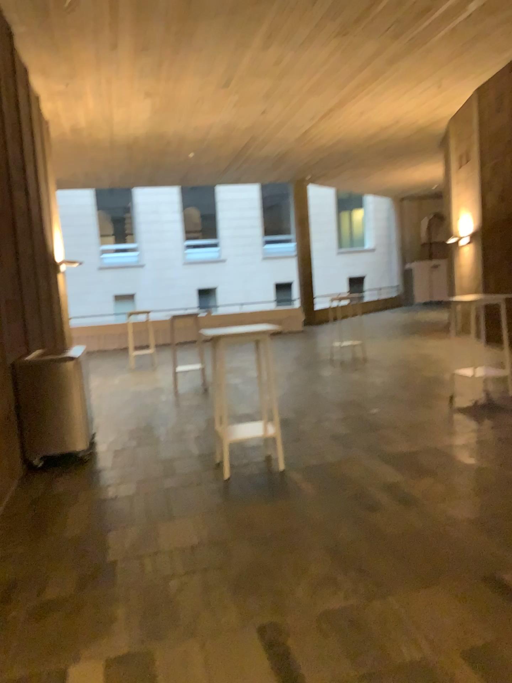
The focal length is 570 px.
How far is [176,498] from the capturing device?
4.22 meters

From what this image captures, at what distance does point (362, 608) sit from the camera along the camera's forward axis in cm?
264

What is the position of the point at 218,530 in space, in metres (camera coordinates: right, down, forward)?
(-0.23, 1.25, 3.62)

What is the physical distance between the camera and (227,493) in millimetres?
4262

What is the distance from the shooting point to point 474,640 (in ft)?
7.75

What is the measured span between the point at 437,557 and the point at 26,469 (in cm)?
355

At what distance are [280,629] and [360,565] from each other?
2.28 ft

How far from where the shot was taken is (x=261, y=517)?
3.78 meters

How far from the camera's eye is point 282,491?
13.9 feet

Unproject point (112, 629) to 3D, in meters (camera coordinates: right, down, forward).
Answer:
(-0.66, 1.36, 2.62)

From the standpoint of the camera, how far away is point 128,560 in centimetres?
330

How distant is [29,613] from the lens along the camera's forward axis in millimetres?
2840

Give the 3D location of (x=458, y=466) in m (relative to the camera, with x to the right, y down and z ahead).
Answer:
(1.58, 1.03, 4.41)

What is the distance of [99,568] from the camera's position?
10.6ft
